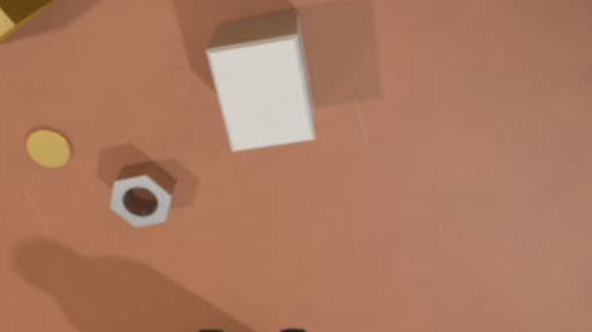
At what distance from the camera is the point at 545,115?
0.25 metres

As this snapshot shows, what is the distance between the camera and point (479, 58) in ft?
0.77

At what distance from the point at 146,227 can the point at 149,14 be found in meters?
0.11

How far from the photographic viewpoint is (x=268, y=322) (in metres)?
0.31

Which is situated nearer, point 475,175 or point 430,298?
point 475,175

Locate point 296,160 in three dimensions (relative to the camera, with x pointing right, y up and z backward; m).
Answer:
(0.000, 0.003, -0.261)

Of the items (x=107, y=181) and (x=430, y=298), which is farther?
(x=430, y=298)

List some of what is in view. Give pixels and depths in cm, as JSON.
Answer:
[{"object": "block", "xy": [262, 81], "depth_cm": 20.7}, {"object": "nut", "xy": [139, 205], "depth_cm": 26.7}, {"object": "coin", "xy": [48, 147], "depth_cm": 25.6}]

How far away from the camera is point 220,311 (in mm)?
309

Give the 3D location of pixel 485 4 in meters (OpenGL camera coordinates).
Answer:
(0.074, 0.063, -0.224)

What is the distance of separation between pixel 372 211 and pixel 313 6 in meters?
0.10

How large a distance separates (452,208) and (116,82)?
0.16 m

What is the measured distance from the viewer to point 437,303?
0.996ft

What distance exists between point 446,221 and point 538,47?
9.0 centimetres

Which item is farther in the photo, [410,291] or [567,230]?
[410,291]

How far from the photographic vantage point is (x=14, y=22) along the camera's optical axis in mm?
184

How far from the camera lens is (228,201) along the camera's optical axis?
27.3 centimetres

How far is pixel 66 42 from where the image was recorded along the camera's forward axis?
234 mm
